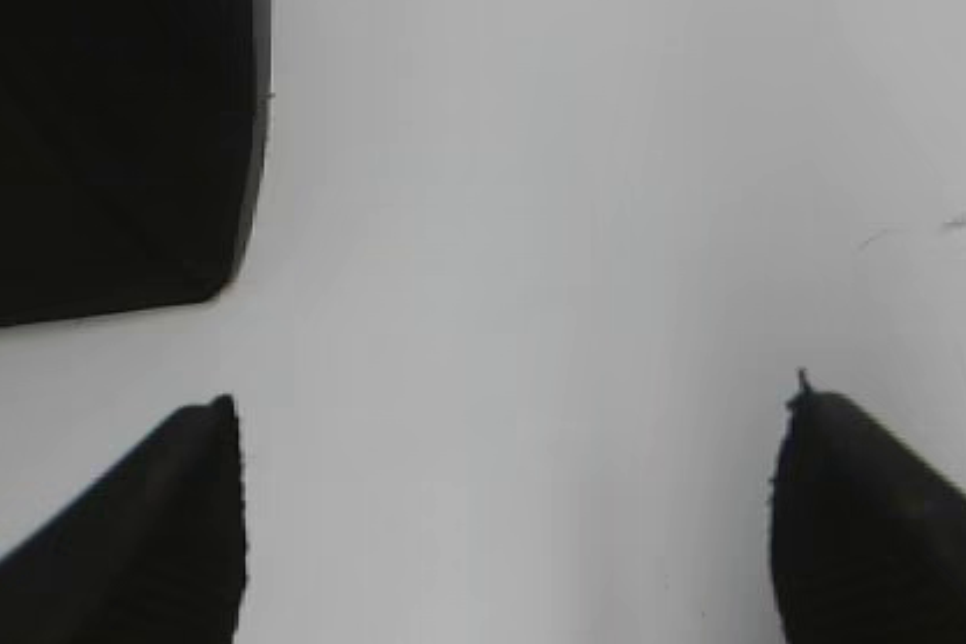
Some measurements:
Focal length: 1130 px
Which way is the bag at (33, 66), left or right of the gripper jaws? left
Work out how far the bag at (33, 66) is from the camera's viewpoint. 29.2 cm
